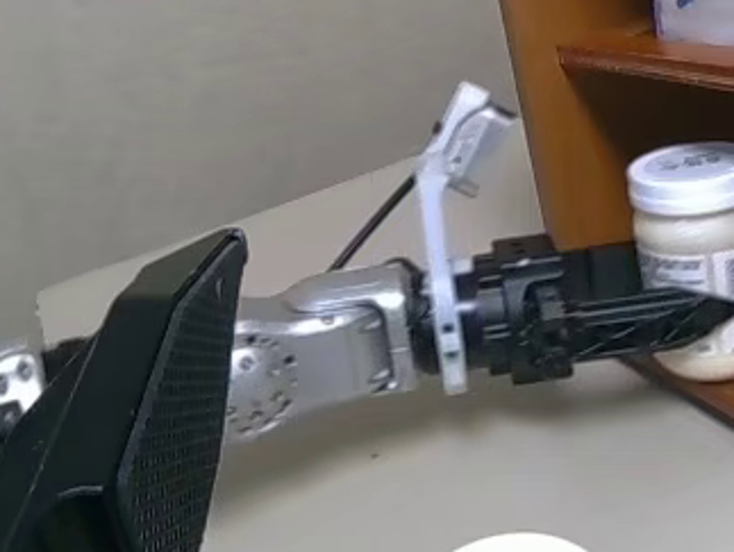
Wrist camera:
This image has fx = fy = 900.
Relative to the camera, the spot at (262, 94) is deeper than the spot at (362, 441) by 480 mm.
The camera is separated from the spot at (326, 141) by 942 mm.
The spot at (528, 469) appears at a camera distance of 383 mm.
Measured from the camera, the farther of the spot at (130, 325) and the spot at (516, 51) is the spot at (516, 51).
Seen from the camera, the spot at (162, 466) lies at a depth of 81 mm.
